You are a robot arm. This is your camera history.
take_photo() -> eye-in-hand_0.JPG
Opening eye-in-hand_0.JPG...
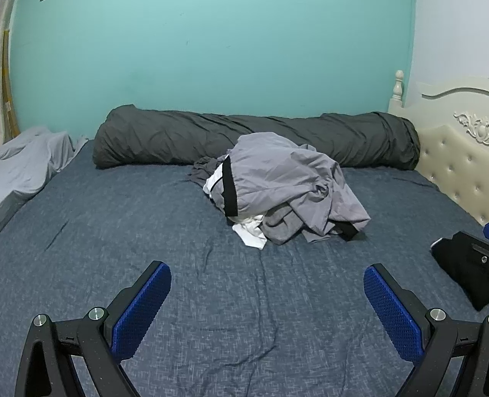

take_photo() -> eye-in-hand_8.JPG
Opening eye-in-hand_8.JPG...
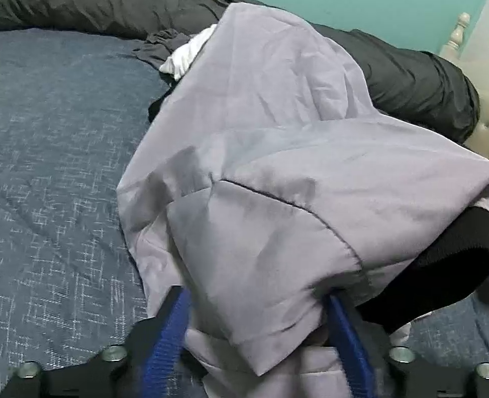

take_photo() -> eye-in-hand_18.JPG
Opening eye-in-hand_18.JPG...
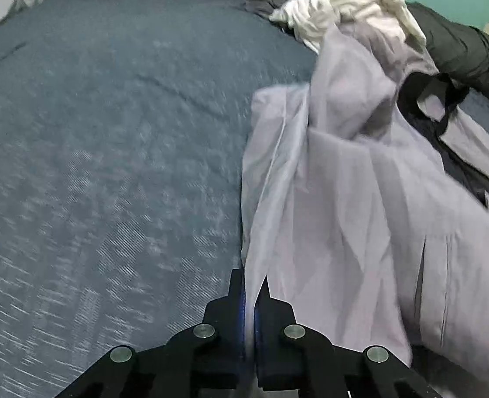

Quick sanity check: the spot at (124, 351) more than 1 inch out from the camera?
yes
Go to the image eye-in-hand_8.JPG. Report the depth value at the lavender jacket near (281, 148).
It's roughly 5.3 inches from the lens.
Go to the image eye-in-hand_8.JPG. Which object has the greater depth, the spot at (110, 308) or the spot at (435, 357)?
The spot at (435, 357) is more distant.
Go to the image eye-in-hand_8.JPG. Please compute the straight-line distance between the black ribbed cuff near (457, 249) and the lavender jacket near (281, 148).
Approximately 3.4 inches.
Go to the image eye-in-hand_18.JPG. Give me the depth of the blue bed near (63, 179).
I'd estimate 7.1 inches.
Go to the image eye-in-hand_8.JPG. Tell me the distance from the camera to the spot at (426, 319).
Approximately 11.9 inches.
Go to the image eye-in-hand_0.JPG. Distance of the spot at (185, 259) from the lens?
The spot at (185, 259) sits about 24.1 inches away.
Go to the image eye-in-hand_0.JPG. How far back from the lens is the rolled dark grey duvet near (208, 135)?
42.4 inches, roughly.
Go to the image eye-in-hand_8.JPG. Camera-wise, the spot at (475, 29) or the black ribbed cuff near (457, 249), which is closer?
It's the black ribbed cuff near (457, 249).
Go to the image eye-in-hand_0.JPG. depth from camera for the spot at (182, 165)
42.2 inches.
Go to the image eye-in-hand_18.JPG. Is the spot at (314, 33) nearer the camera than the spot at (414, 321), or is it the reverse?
The spot at (414, 321) sits closer.
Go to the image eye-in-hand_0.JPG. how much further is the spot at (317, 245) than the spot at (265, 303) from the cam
Estimated 6.8 inches.
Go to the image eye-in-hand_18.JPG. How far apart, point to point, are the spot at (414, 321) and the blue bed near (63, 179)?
10.5 inches or so.
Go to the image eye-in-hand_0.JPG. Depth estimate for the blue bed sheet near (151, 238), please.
Approximately 26.1 inches.
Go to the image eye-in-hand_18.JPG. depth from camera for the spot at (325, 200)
Its depth is about 6.4 inches.
